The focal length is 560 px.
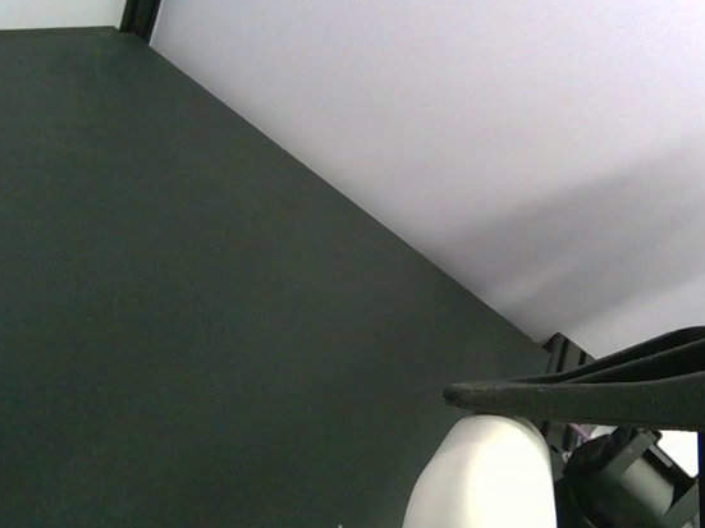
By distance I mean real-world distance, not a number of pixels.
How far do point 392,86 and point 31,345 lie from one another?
0.491 m

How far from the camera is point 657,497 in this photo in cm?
36.3

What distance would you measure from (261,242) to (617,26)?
443 mm

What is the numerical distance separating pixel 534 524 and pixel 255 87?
787mm

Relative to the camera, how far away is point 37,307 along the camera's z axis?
0.434 m

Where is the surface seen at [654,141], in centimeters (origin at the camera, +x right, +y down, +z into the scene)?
(34.1, -14.0, 59.0)

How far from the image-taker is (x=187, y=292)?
50.7cm

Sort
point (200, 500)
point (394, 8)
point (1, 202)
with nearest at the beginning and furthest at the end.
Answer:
point (200, 500) < point (1, 202) < point (394, 8)

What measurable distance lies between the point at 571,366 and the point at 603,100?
33.1cm

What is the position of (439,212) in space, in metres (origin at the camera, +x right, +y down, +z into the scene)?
(0.119, -0.069, 0.749)

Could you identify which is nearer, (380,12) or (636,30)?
(636,30)

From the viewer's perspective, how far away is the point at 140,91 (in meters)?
0.705

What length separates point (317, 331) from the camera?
54.1 centimetres

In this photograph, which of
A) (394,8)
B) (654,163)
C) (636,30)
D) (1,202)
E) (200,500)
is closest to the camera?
(200,500)

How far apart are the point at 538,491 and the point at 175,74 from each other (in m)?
0.778

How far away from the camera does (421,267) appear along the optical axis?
0.703 meters

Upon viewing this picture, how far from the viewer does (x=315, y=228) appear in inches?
26.03

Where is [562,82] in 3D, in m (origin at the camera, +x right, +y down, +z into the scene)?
(0.240, -0.208, 0.613)

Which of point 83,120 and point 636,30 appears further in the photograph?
point 83,120

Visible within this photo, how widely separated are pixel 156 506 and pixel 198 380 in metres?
0.103

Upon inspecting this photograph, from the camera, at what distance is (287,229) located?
63.6 cm

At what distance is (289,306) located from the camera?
551 mm

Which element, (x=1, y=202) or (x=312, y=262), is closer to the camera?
(x=1, y=202)
